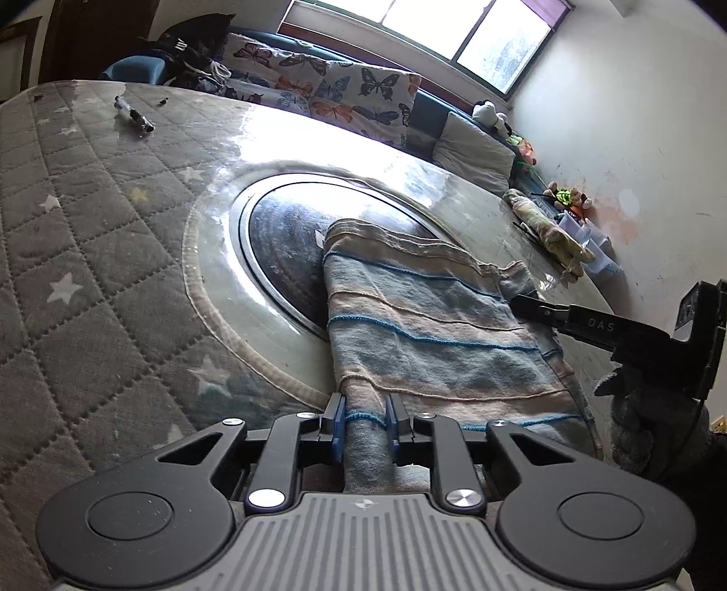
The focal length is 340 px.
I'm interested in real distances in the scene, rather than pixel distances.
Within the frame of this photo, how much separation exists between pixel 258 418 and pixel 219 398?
0.070 feet

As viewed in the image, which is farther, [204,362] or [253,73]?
[253,73]

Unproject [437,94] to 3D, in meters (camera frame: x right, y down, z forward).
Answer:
(0.533, -1.687, 2.092)

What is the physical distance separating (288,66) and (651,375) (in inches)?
74.66

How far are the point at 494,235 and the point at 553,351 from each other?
29.2cm

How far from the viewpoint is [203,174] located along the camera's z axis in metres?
0.26

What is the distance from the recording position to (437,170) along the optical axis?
59.0 centimetres

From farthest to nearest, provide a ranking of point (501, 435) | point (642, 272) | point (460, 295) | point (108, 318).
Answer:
1. point (642, 272)
2. point (460, 295)
3. point (108, 318)
4. point (501, 435)

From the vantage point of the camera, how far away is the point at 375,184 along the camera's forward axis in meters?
0.40

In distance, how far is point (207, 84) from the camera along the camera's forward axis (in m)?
1.05

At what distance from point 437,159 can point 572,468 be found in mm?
2142

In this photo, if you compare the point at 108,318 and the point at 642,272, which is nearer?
the point at 108,318

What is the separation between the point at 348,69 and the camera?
1.46 meters

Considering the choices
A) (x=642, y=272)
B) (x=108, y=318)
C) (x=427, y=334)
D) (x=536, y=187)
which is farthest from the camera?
(x=536, y=187)

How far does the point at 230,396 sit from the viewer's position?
0.501 ft

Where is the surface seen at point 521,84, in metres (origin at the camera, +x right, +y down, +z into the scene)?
(1.472, -2.220, 2.371)

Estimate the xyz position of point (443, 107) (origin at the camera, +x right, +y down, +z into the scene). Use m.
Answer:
(0.488, -1.346, 1.798)

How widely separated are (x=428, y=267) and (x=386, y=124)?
1794mm

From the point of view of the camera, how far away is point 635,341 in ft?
0.59

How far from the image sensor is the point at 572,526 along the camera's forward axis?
0.04m

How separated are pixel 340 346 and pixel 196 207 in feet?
0.54

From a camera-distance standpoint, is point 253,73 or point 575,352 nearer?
point 575,352

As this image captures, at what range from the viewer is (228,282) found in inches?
7.92
